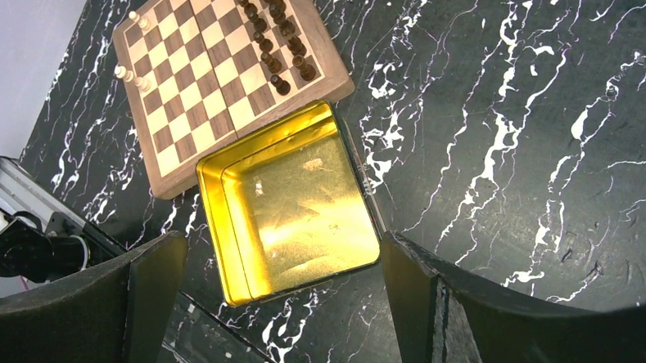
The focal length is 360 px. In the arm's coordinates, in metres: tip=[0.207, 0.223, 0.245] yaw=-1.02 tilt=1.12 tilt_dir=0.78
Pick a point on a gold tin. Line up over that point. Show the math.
Gold tin: at (285, 208)
Spot straight below the gripper: (388, 254)
Error right in the image ≈ -0.113 m
Error up in the image ≈ 0.055 m
Image right, in the arm's axes = (cos(yaw), sin(yaw)) = (cos(-1.02), sin(-1.02)) = (0.523, -0.852)
Image up, in the arm's axes = (-sin(yaw), cos(yaw)) = (0.852, 0.523)
Move = error right × image right + error up × image up = -0.113 × (0.523, -0.852) + 0.055 × (0.852, 0.523) = (-0.012, 0.125) m
Target = tip + move = (0.207, 0.223) + (-0.012, 0.125) = (0.195, 0.348) m
Length of the move = √((-0.012)² + 0.125²) = 0.126 m
Lined up to begin with (within 0.02 m)? 0.126 ≥ 0.02, so no
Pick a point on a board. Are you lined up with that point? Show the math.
Board: at (210, 100)
Spot straight below the gripper: (388, 254)
Error right in the image ≈ -0.200 m
Error up in the image ≈ 0.193 m
Image right, in the arm's axes = (cos(yaw), sin(yaw)) = (cos(-1.02), sin(-1.02)) = (0.523, -0.852)
Image up, in the arm's axes = (-sin(yaw), cos(yaw)) = (0.852, 0.523)
Move = error right × image right + error up × image up = -0.200 × (0.523, -0.852) + 0.193 × (0.852, 0.523) = (0.060, 0.271) m
Target = tip + move = (0.207, 0.223) + (0.060, 0.271) = (0.267, 0.494) m
Length of the move = √(0.060² + 0.271²) = 0.278 m
Lined up (within 0.02 m)? 0.278 ≥ 0.02, so no
